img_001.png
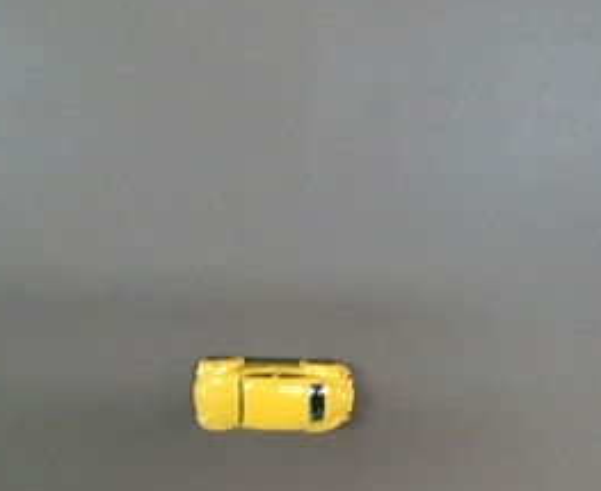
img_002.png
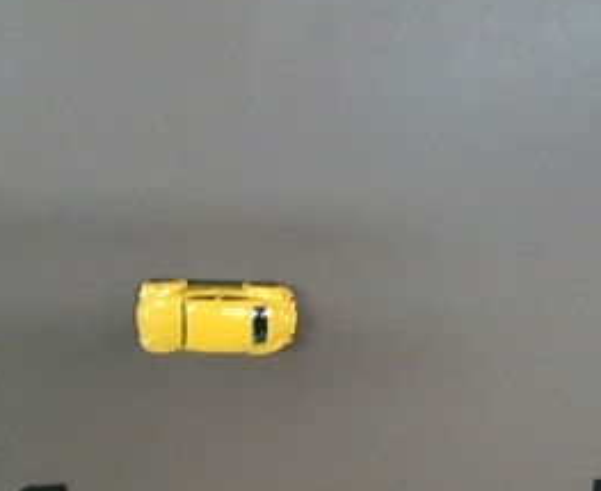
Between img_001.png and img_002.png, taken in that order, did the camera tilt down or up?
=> down
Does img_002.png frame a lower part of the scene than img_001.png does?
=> yes
